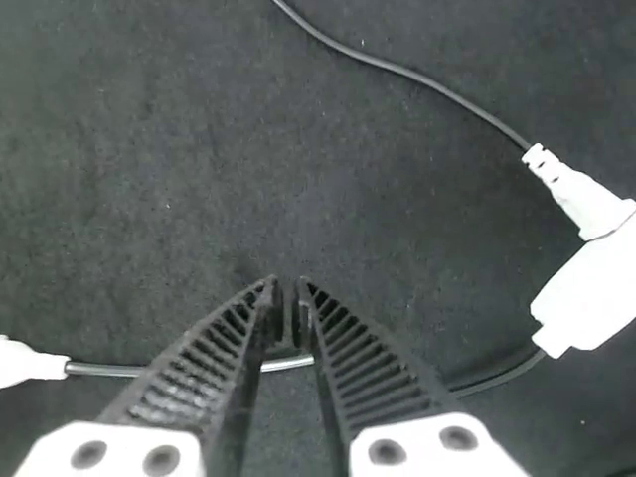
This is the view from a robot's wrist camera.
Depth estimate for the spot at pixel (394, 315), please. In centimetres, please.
Approximately 21.5 cm
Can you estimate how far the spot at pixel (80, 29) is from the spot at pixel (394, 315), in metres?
Approximately 0.226 m
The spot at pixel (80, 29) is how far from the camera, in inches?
Approximately 9.6 in
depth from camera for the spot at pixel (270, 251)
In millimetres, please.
Approximately 222 mm
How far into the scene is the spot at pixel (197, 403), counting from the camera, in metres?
Approximately 0.087 m
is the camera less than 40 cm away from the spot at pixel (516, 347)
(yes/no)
Yes
